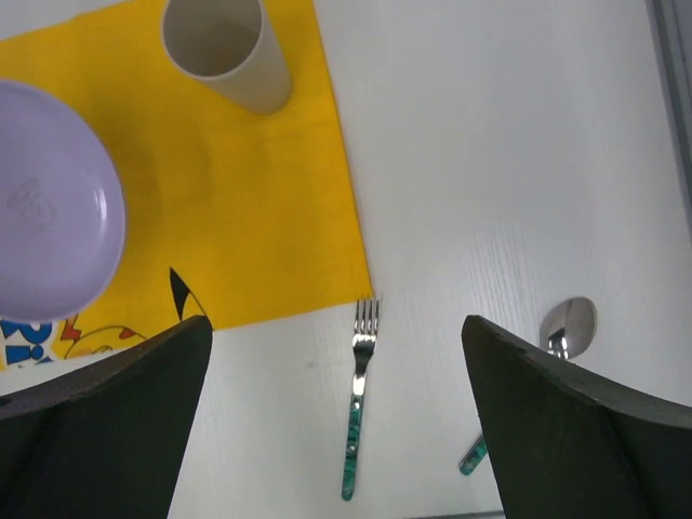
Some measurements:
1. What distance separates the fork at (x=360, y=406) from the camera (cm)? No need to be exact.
The camera is 44 cm from the fork at (x=360, y=406).
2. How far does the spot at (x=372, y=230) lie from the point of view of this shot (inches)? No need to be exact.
17 in from the camera.
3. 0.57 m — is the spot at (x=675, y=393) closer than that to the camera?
yep
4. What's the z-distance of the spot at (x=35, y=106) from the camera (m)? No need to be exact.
The depth is 0.34 m.
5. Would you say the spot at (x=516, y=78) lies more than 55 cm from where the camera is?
nope
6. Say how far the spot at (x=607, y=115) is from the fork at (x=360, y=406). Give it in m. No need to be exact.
That's roughly 0.38 m.
